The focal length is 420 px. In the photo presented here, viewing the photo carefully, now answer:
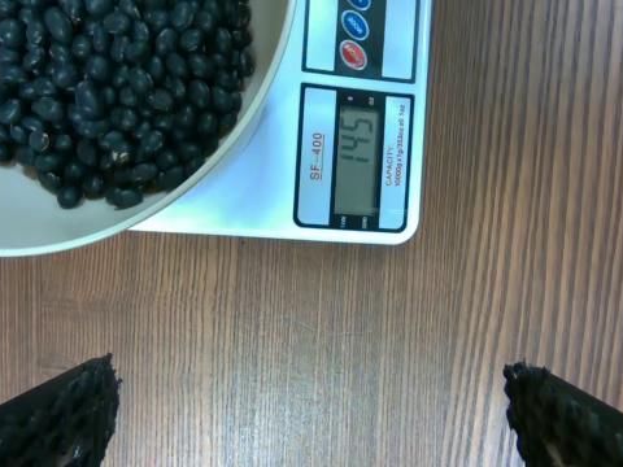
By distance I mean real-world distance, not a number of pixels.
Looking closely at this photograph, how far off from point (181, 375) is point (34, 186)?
0.376 ft

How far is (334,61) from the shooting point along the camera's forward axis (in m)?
0.198

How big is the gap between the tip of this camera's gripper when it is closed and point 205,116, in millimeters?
115

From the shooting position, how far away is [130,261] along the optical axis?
21.9cm

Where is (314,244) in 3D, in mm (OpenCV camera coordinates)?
(2, 6, 220)

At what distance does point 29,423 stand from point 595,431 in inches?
3.70

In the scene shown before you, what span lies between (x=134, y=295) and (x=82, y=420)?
14.4 cm

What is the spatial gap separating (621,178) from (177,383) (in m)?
0.260

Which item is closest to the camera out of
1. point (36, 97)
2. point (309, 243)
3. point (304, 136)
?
point (36, 97)

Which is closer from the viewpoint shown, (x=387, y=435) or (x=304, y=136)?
(x=304, y=136)

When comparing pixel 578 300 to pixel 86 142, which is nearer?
pixel 86 142

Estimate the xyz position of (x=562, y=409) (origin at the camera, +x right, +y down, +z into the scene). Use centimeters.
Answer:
(4.8, 3.3, 7.8)

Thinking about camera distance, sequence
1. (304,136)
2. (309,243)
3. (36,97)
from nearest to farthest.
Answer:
1. (36,97)
2. (304,136)
3. (309,243)

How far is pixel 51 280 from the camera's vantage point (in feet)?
0.721

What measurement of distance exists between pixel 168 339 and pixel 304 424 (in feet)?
0.278

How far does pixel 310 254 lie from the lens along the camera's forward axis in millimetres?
220

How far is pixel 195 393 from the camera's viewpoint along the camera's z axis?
0.728 feet

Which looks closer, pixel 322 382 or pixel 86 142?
pixel 86 142

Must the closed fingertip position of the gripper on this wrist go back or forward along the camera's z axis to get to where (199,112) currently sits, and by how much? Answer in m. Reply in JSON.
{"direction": "forward", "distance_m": 0.071}

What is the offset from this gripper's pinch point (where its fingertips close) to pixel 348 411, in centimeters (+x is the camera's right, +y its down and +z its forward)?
(1.8, 6.1, 12.8)

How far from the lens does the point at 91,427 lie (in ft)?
0.283

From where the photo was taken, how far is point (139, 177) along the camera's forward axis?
0.166 meters

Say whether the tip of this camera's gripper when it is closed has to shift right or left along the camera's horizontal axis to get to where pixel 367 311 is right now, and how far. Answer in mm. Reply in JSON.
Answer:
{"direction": "right", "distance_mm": 28}

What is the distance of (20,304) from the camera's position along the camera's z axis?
0.723 feet

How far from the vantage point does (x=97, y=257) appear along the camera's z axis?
21.9 cm

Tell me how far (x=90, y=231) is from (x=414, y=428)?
0.187 meters

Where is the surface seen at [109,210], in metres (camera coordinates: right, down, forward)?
(-0.080, -0.009, 0.168)
